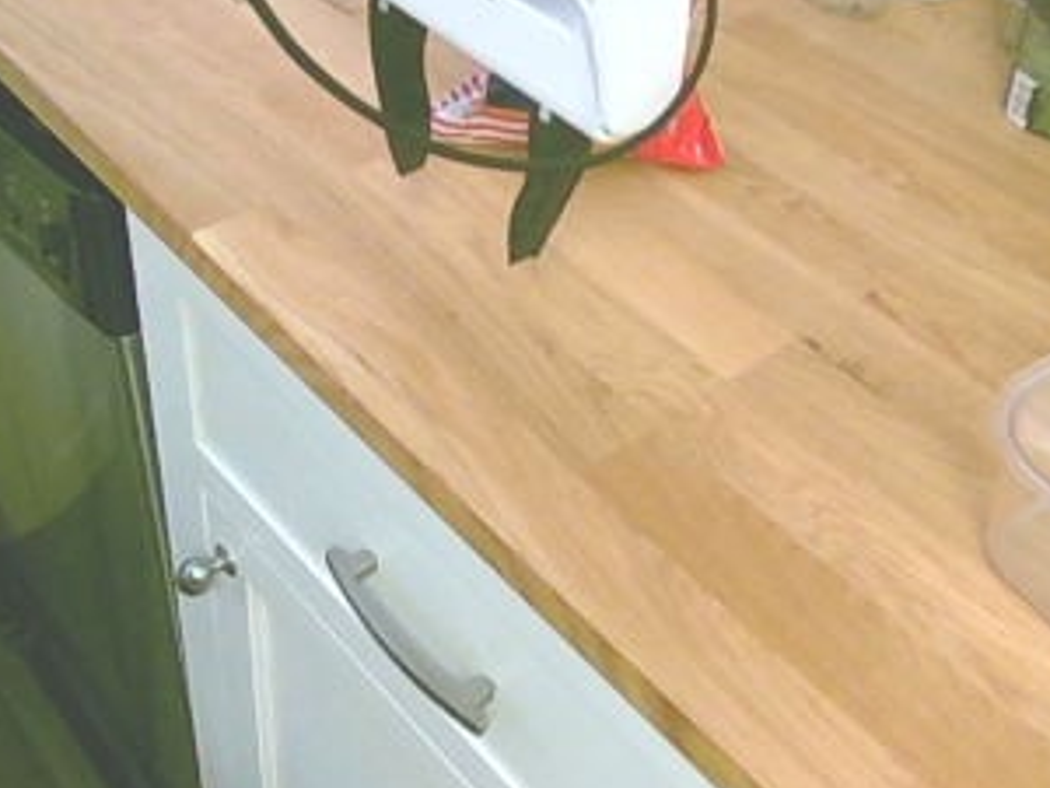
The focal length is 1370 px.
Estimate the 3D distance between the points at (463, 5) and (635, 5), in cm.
9.5
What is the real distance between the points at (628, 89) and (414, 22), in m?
0.144
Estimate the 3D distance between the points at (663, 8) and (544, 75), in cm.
6.0
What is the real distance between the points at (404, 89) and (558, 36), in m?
0.129
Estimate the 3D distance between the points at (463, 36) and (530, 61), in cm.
4.2
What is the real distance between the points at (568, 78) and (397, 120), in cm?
14.1
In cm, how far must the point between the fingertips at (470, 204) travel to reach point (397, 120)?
5.3
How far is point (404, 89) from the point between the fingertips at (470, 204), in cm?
6.3
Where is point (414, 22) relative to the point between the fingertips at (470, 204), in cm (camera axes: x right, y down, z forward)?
-2.3, -8.2, -3.1
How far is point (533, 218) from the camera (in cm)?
60.6
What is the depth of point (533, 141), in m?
0.584
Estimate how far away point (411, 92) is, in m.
0.647
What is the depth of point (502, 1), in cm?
55.4
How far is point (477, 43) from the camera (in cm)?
57.5
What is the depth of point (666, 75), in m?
0.537
